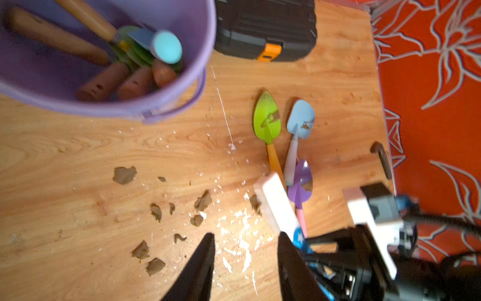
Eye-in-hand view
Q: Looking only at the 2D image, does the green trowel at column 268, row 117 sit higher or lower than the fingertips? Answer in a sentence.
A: In the 2D image, the green trowel at column 268, row 117 appears higher than the fingertips.
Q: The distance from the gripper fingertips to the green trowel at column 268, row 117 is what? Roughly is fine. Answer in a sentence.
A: The fingertips are 32cm from the green trowel at column 268, row 117.
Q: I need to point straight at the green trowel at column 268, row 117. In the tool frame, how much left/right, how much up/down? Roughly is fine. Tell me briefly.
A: Move 6cm right and 3cm down.
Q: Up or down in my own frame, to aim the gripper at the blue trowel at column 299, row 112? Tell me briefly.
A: Shift down.
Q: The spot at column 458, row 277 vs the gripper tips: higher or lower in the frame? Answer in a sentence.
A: In the frame, the spot at column 458, row 277 appears lower than the gripper tips.
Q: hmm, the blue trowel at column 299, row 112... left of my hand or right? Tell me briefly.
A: The blue trowel at column 299, row 112? right.
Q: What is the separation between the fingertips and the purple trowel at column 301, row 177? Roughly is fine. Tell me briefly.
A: 35cm, roughly.
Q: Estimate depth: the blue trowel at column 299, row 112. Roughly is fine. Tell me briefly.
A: 42cm from the camera.
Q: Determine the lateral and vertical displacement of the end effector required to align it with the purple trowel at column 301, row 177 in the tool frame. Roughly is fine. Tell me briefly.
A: Go 14cm right and 16cm down.
